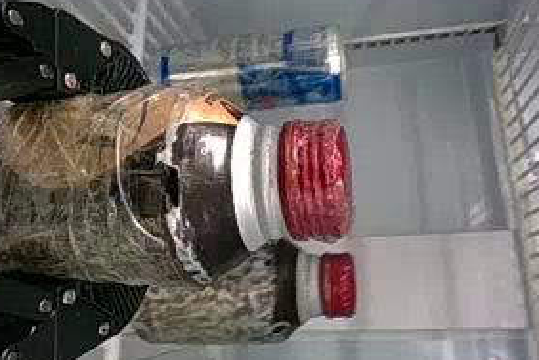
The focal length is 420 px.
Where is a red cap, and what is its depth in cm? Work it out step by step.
Position in the image: (312, 144)
Edges: (311, 122), (318, 240)
Span in the image = sqrt((318 - 311)**2 + (240 - 122)**2) = 118 px
Physical span ~ 3.6 cm
Depth = focal length * physical span / span in the image = 420 * 3.6 / 118 = 12.8 cm
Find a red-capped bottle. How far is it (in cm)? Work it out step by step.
Position in the image: (291, 286)
Edges: (141, 338), (353, 265)
Span in the image = sqrt((353 - 141)**2 + (338 - 265)**2) = 224 px
Physical span ~ 12.8 cm
Depth = focal length * physical span / span in the image = 420 * 12.8 / 224 = 24.0 cm
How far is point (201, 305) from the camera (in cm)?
22.4
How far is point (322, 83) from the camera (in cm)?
27.3
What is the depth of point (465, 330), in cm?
35.5
